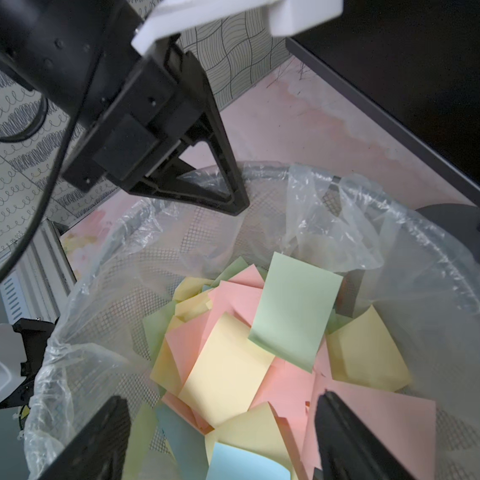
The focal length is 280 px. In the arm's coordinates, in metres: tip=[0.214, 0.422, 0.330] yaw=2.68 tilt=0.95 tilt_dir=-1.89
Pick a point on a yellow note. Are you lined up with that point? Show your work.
Yellow note: pixel (232, 364)
Spot straight below the gripper: (255, 406)
Offset right in the image ≈ -0.018 m
Offset up in the image ≈ 0.029 m
Image right, in the arm's axes = (cos(yaw), sin(yaw)) = (cos(2.68), sin(2.68)) = (-0.895, 0.445)
Image up, in the arm's axes = (-sin(yaw), cos(yaw)) = (-0.445, -0.895)
Move = offset right * image right + offset up * image up = -0.018 * (-0.895, 0.445) + 0.029 * (-0.445, -0.895) = (0.003, -0.034) m
Goal = tip + move = (0.214, 0.422) + (0.003, -0.034) = (0.217, 0.388) m
Distance to move = sqrt(0.003^2 + (-0.034)^2) = 0.034 m
Lined up (within 0.02 m)? 0.034 >= 0.02, so no
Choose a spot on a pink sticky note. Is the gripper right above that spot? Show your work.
Pink sticky note: pixel (409, 444)
Spot straight below the gripper: (255, 406)
Offset right in the image ≈ 0.094 m
Offset up in the image ≈ -0.018 m
Image right, in the arm's axes = (cos(yaw), sin(yaw)) = (cos(2.68), sin(2.68)) = (-0.895, 0.445)
Image up, in the arm's axes = (-sin(yaw), cos(yaw)) = (-0.445, -0.895)
Move = offset right * image right + offset up * image up = 0.094 * (-0.895, 0.445) + (-0.018) * (-0.445, -0.895) = (-0.076, 0.058) m
Goal = tip + move = (0.214, 0.422) + (-0.076, 0.058) = (0.138, 0.480) m
Distance to move = sqrt((-0.076)^2 + 0.058^2) = 0.096 m
Lined up (within 0.02 m)? 0.096 >= 0.02, so no
